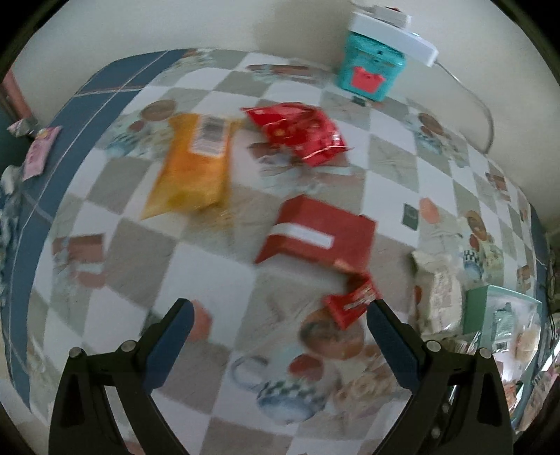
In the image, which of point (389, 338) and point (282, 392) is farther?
point (282, 392)

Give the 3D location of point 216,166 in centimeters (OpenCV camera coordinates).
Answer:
(-4.2, -5.0, 13.5)

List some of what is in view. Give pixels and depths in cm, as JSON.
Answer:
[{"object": "small red candy", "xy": [352, 303], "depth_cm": 13.8}]

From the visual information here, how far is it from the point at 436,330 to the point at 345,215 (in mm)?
124

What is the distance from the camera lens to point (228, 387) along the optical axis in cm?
12.3

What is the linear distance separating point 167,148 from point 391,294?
241 millimetres

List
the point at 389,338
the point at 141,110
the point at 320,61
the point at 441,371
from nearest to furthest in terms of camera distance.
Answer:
the point at 441,371
the point at 389,338
the point at 141,110
the point at 320,61

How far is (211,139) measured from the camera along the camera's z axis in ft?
0.45

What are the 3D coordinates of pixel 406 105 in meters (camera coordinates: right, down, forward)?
(0.199, -0.212, 0.244)

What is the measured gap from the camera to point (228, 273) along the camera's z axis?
0.15 meters

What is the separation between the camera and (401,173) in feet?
0.64

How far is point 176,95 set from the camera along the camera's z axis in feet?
0.66

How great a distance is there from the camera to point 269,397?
12.3 cm

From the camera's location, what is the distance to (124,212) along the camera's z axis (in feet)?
0.50

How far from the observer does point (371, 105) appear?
22.8 centimetres

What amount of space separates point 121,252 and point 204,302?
3.31 inches

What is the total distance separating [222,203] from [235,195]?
0.50 inches

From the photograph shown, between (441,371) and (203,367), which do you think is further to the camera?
(203,367)
